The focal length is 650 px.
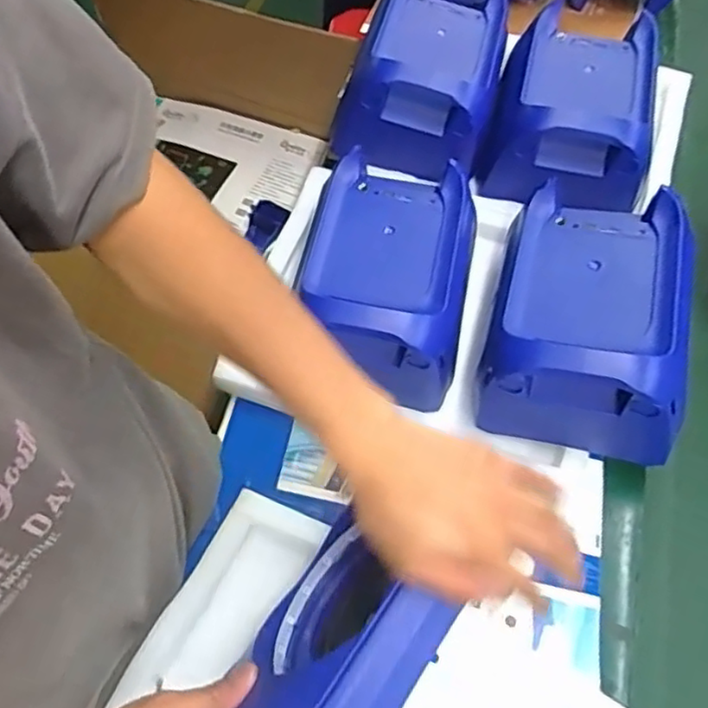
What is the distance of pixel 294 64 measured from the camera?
1.074m

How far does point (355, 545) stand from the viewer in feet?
1.777

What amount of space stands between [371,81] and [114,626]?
555mm

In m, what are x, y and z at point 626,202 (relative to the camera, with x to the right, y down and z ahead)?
(0.279, -0.157, 0.692)

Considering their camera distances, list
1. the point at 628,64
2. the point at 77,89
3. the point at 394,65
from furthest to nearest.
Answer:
the point at 628,64, the point at 394,65, the point at 77,89

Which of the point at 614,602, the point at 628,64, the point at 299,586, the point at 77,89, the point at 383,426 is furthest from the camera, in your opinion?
the point at 628,64

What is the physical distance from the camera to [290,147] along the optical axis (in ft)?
3.909

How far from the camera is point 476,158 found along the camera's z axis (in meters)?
0.728

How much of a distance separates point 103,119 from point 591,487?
538 mm

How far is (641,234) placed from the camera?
0.598 meters

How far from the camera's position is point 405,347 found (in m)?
0.557

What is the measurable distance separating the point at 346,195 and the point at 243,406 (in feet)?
0.768

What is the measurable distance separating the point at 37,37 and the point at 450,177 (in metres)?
0.431

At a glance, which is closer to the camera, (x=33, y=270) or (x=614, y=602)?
(x=33, y=270)

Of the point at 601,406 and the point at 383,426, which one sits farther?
the point at 601,406

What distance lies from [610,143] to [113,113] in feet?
1.649

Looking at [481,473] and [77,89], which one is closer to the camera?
[77,89]

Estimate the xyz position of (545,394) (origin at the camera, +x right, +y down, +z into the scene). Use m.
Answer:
(0.156, 0.032, 0.553)

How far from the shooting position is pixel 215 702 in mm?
420

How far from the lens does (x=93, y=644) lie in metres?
0.437

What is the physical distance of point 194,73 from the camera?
1.177m

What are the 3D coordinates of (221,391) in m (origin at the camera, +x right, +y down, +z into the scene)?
(-0.136, 0.037, 0.662)

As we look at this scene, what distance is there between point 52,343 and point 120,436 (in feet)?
0.375
